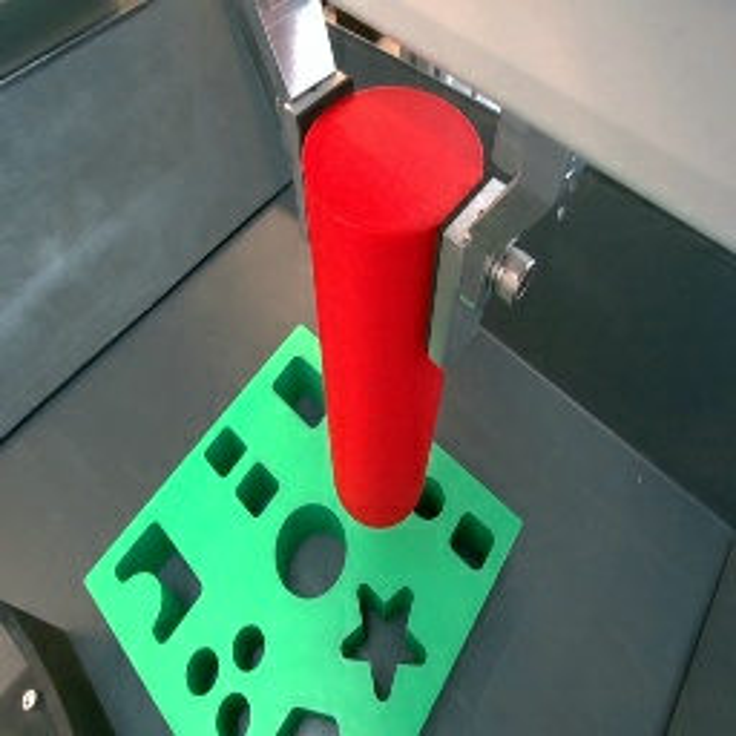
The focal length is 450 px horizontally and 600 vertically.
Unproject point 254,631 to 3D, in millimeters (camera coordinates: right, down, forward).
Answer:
(-74, 139, 315)

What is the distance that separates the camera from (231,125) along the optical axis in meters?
0.54

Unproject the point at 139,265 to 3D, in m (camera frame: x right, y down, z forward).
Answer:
(-0.241, -0.084, 0.488)

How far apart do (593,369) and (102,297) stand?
48.6 centimetres

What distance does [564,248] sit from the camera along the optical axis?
354 mm

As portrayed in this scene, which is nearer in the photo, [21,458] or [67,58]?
[21,458]

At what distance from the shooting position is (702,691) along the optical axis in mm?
307

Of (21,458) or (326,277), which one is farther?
(21,458)

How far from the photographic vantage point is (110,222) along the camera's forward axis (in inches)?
18.66

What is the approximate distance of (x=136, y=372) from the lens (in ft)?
1.51

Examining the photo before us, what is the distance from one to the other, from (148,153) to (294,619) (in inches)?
16.00

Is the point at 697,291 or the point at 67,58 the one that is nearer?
the point at 697,291

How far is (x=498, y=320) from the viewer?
1.468 feet

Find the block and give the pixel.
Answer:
(475, 562)

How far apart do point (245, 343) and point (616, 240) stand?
343 millimetres

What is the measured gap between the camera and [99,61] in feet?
1.52

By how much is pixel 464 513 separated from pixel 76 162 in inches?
18.06

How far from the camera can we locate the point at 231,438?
1.254 feet
